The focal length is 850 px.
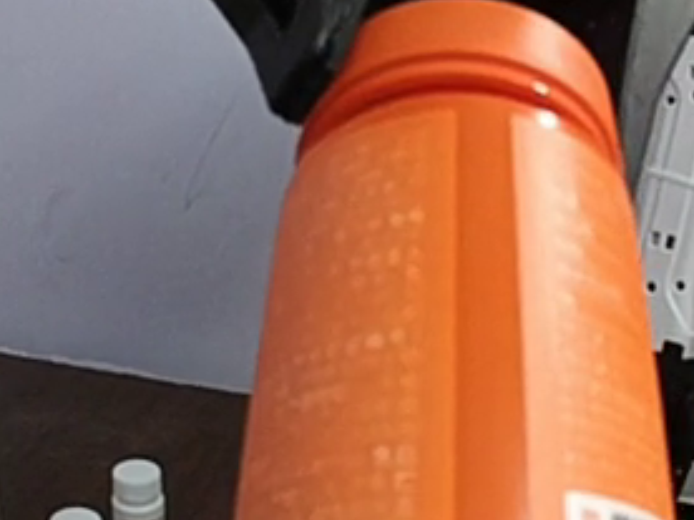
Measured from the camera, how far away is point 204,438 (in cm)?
65.2

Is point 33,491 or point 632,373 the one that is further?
point 33,491

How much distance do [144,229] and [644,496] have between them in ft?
2.437

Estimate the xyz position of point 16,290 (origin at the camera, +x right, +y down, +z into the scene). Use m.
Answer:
(-0.342, 0.029, 0.831)

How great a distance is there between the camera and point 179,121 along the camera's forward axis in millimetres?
757

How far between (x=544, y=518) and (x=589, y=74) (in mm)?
72

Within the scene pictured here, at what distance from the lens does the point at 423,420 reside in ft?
0.263

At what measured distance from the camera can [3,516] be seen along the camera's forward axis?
0.517 m

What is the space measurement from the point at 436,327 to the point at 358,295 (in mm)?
10

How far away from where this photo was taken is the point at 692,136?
464 millimetres

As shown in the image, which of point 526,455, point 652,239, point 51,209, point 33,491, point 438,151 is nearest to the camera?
point 526,455

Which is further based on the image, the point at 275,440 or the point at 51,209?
the point at 51,209

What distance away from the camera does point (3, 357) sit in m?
0.760

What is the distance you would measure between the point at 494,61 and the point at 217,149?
0.664 m

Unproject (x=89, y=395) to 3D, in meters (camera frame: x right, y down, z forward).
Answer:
(-0.225, 0.115, 0.707)

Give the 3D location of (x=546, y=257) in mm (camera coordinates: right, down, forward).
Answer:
(22, 0, 92)

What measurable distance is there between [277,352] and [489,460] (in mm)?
31

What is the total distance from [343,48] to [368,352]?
0.053 m

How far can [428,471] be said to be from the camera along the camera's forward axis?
7.7 cm

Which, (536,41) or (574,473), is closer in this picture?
(574,473)

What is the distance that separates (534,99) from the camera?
0.110 m

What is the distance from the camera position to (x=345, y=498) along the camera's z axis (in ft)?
0.256

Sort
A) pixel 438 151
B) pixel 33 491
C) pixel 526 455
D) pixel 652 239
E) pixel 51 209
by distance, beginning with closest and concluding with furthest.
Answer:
1. pixel 526 455
2. pixel 438 151
3. pixel 652 239
4. pixel 33 491
5. pixel 51 209
